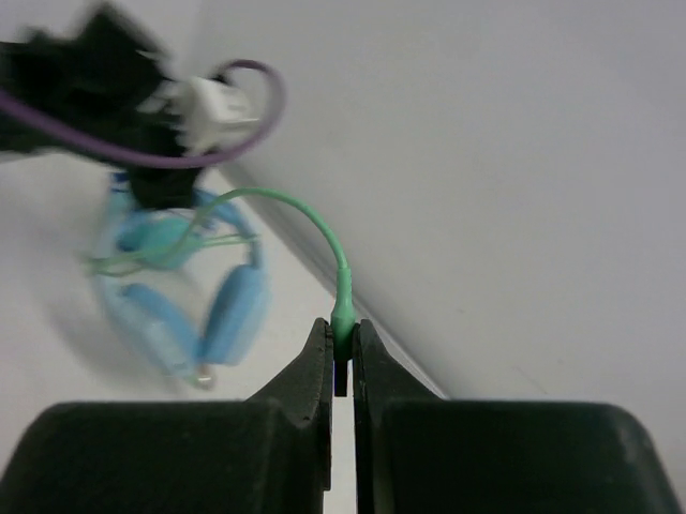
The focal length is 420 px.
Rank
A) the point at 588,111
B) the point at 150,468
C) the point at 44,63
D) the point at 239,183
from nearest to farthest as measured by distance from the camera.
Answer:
the point at 150,468
the point at 44,63
the point at 588,111
the point at 239,183

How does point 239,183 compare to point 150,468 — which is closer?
point 150,468

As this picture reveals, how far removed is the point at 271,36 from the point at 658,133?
624mm

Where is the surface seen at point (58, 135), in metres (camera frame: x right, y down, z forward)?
(-0.206, -0.088, 0.296)

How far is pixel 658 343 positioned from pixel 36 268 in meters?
0.889

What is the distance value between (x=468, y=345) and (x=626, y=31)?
1.728 ft

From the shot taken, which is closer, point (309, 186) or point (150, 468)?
point (150, 468)

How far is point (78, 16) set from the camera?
0.658 meters

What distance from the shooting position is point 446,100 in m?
0.638

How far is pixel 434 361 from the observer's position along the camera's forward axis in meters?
0.834

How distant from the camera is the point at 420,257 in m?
0.764

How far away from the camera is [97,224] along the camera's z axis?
0.656 m

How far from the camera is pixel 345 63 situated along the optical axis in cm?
70.0

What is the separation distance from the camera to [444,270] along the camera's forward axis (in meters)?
0.748

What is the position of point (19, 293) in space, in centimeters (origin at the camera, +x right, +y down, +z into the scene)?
(-43.0, 4.5, 54.5)

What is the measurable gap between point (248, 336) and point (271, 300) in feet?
0.866

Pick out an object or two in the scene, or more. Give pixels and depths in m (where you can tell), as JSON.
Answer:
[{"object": "green plug", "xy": [342, 311], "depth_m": 0.133}, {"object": "cable", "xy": [289, 198]}]

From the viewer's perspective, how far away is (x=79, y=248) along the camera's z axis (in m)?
0.619
